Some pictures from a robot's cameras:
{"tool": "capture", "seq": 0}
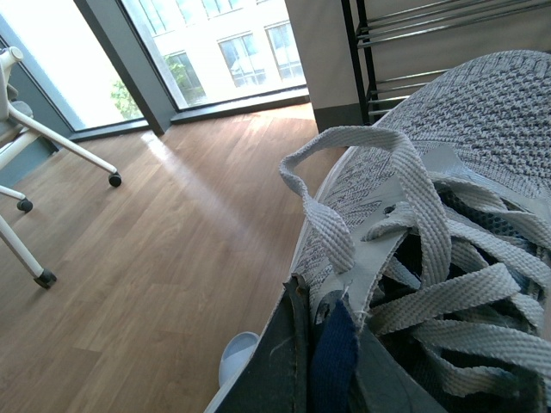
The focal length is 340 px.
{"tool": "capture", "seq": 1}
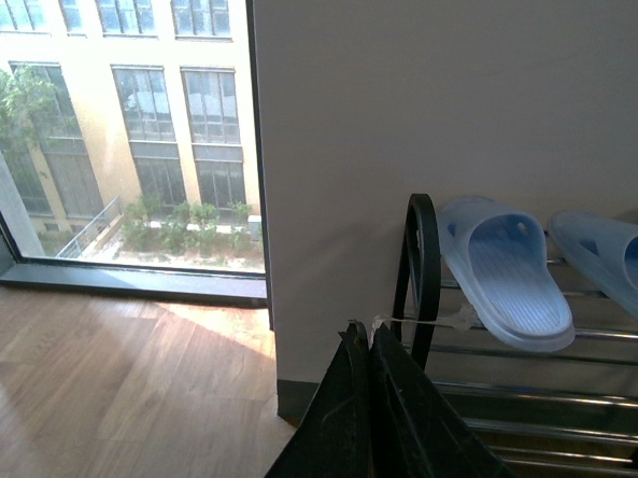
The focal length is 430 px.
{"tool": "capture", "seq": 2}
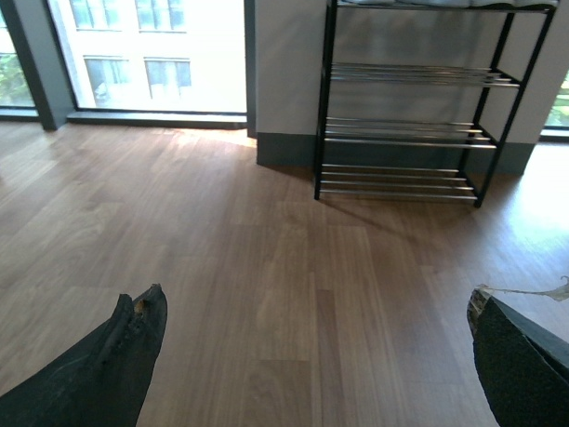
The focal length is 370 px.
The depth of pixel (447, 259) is 2.9 feet.
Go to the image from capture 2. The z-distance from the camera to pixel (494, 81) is 3.5 feet.
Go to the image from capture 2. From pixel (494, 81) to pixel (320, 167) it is 1.8 feet.
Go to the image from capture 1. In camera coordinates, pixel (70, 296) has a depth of 4.0 feet.
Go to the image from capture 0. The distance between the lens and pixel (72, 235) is 4.3 feet.
